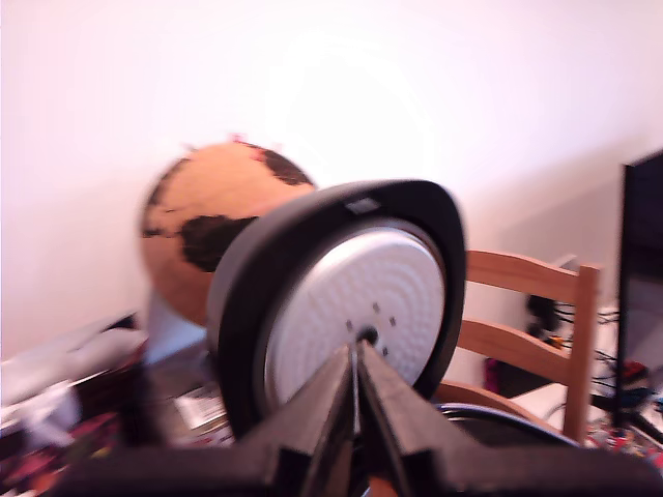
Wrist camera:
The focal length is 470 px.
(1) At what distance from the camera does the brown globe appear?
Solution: 50.2 cm.
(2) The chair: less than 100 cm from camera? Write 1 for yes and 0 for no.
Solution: 1
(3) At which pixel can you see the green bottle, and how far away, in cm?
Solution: Green bottle not found.
